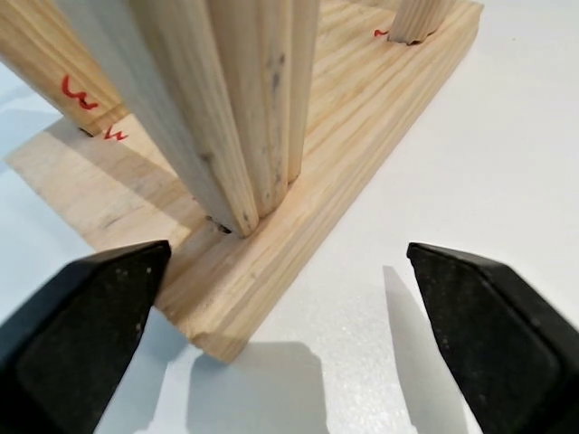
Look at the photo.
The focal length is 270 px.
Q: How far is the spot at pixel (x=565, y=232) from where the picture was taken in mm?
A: 117 mm
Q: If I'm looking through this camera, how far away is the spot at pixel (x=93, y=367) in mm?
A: 64 mm
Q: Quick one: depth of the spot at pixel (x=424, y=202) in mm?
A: 132 mm
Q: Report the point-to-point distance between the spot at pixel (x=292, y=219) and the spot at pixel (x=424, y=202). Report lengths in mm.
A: 75 mm
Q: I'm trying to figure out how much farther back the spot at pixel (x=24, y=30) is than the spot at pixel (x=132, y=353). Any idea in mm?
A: 26 mm
